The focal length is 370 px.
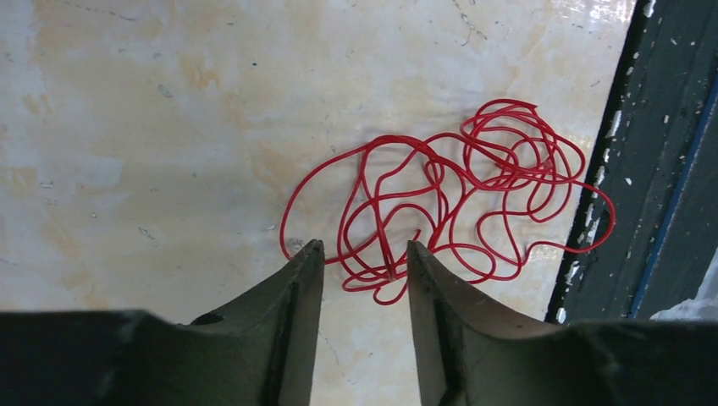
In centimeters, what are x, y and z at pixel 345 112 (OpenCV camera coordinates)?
(-0.9, -4.1, 16.5)

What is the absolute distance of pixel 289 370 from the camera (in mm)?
83

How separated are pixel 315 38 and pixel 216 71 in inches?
1.68

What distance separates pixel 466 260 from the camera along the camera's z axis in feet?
0.68

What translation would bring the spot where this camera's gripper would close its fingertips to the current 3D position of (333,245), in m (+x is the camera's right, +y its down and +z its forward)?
(-0.016, 0.002, 0.034)

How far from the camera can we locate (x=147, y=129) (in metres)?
0.15

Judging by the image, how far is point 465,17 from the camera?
0.17 meters

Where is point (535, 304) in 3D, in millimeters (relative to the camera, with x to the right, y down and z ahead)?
(109, 65, 233)

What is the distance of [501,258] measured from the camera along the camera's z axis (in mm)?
212

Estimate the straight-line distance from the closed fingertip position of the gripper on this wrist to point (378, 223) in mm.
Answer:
36

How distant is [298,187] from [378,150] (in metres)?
0.04

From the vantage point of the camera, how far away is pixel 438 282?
0.324 feet

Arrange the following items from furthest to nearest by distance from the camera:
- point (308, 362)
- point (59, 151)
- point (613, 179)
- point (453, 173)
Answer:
point (613, 179) → point (453, 173) → point (59, 151) → point (308, 362)

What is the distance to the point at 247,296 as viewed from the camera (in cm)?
9.0

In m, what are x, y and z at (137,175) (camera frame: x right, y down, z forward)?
(-0.094, -0.011, 0.151)

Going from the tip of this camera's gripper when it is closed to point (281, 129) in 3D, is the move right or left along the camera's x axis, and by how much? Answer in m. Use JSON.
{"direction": "left", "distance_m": 0.037}

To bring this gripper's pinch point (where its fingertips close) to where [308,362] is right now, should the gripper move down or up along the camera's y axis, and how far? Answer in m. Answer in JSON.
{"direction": "down", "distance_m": 0.029}

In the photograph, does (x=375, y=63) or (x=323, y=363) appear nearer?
(x=375, y=63)

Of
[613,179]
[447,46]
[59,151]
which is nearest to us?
[59,151]

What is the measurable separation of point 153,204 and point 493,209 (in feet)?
0.55

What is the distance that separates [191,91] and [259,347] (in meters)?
0.12

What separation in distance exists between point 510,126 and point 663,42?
0.10 meters

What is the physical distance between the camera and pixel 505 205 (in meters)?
0.20

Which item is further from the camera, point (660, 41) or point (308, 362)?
point (660, 41)

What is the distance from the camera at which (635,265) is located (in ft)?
0.79

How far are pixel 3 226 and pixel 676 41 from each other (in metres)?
0.33

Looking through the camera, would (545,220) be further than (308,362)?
Yes
